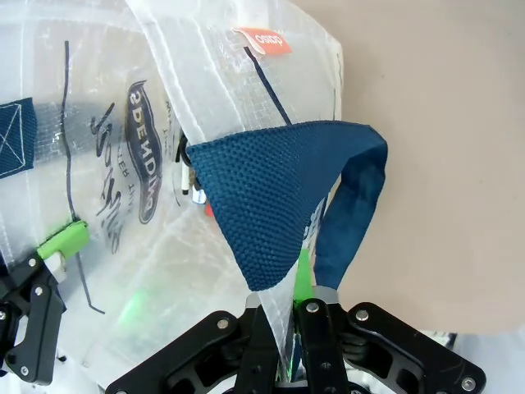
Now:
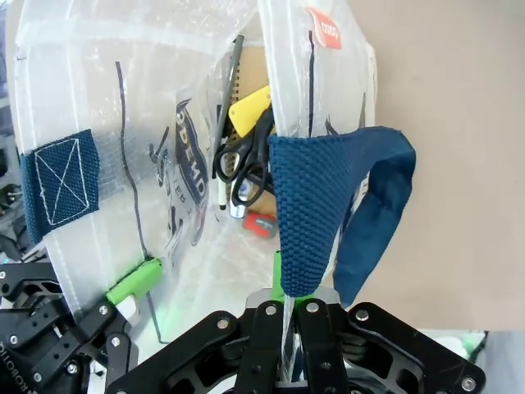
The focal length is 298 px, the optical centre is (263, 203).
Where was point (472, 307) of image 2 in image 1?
[434, 305]
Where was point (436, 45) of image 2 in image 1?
[407, 42]
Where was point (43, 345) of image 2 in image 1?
out of view
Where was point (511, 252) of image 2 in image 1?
[475, 252]
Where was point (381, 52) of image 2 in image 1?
[350, 46]
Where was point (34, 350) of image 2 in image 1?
out of view
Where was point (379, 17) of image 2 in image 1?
[352, 12]
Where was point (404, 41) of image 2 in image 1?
[375, 36]
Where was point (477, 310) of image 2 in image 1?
[440, 309]
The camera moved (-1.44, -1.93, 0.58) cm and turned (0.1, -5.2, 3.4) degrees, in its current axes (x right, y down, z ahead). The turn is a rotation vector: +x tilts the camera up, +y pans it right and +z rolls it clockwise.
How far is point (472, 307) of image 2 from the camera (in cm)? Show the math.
Match in image 1: (434, 305)
Lens distortion: too large to triangulate
Depth ≈ 40.1 cm
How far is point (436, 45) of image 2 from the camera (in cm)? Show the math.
Match in image 1: (407, 42)
Lens distortion: too large to triangulate
Depth ≈ 26.4 cm
